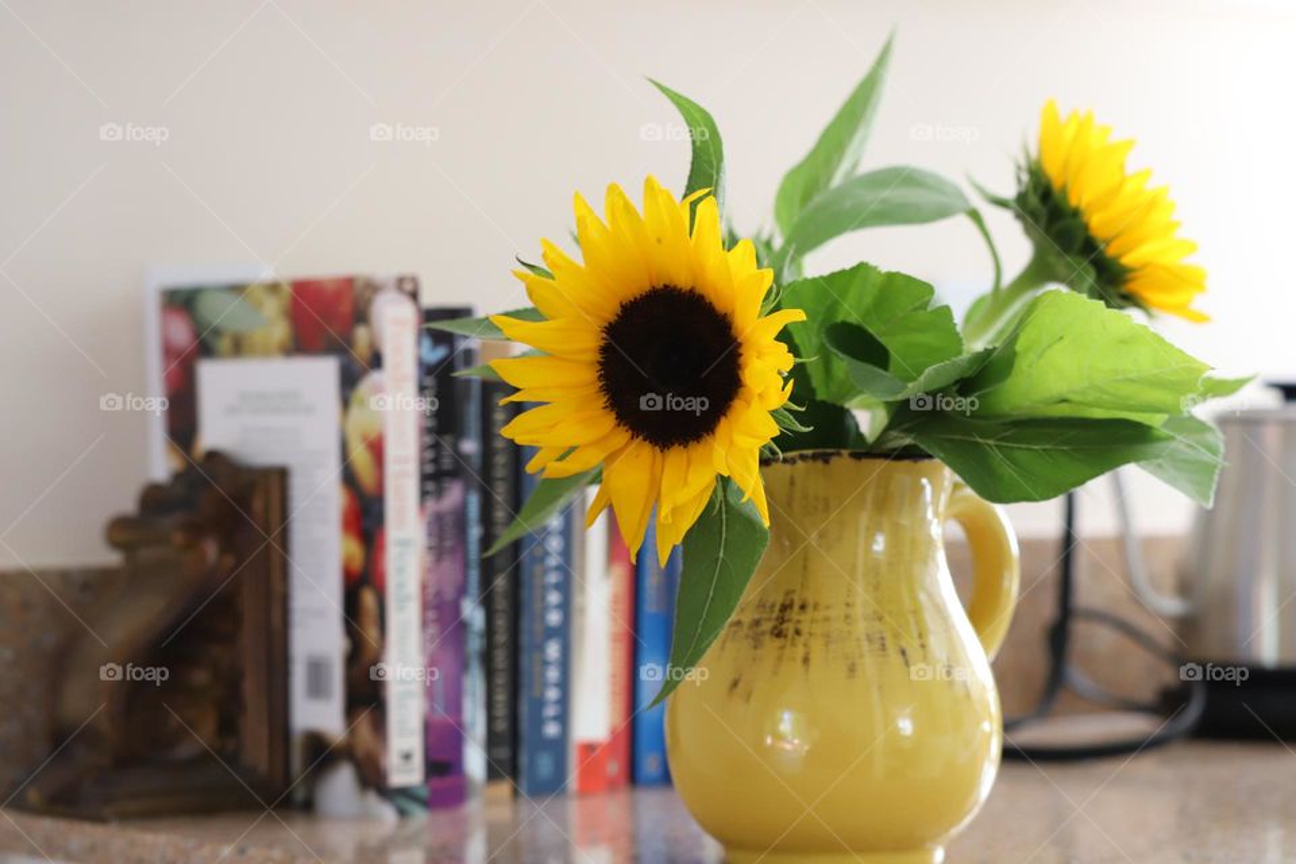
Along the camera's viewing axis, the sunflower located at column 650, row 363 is 0.81 meters out.
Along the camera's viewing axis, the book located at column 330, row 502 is 1.04 meters out.
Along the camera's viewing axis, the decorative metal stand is 1.04 meters out.
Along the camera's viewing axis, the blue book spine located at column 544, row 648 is 1.07 meters out.
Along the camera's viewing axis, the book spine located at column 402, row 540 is 1.04 meters out.
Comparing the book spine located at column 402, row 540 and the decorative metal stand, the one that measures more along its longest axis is the book spine.
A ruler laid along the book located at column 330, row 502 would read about 0.26 meters.
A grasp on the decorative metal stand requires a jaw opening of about 0.10 meters.
